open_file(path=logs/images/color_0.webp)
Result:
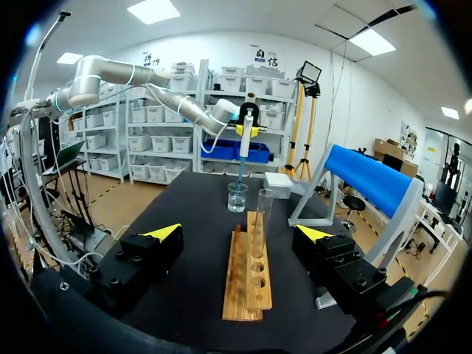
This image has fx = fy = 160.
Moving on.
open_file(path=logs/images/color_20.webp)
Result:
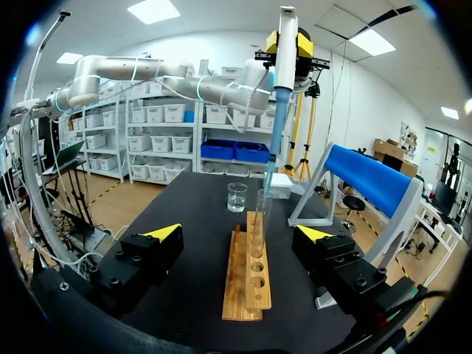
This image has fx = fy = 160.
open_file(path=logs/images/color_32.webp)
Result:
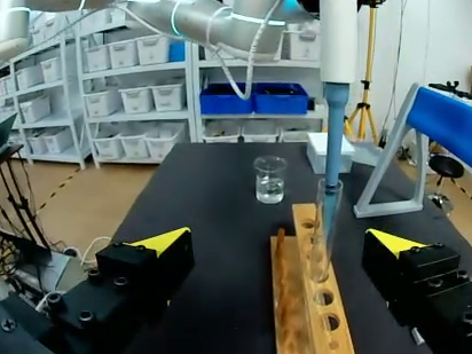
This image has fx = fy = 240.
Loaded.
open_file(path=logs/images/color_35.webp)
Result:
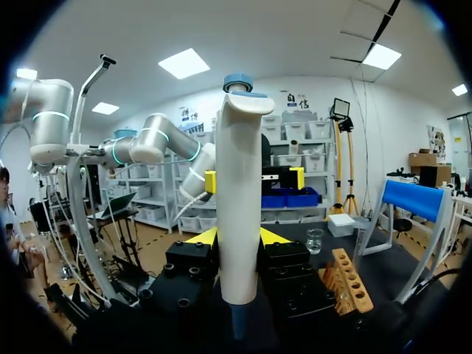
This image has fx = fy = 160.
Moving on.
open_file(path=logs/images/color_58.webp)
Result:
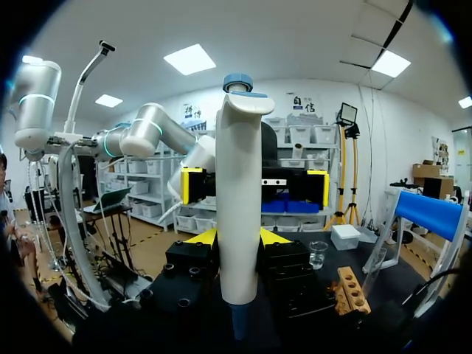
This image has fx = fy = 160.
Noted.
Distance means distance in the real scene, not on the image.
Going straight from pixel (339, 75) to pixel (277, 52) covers 1.17 m.
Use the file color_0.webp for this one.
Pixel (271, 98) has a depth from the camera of 1.70 m.
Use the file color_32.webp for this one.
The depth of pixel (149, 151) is 2.11 m.
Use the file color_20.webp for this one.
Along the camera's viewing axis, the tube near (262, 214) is 0.21 m out.
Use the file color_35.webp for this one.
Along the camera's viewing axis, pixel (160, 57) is 1.52 m out.
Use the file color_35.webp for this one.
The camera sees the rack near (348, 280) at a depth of 0.20 m.
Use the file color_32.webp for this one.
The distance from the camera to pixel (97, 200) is 1.82 m.
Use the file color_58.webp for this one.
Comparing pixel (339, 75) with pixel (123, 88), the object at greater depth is pixel (123, 88).
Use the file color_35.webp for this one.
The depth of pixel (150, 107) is 3.07 m.
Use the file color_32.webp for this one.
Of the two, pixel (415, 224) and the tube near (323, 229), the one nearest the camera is the tube near (323, 229).
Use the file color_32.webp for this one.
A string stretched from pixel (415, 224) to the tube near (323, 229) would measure 0.34 m.
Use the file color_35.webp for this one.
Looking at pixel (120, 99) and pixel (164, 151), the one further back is pixel (120, 99).
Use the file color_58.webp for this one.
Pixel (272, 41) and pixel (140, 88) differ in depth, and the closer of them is pixel (272, 41).
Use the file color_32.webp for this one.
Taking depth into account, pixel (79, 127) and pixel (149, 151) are 1.08 m apart.
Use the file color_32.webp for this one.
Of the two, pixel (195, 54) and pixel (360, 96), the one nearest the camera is pixel (195, 54).
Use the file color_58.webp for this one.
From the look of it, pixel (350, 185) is 1.99 m from the camera.
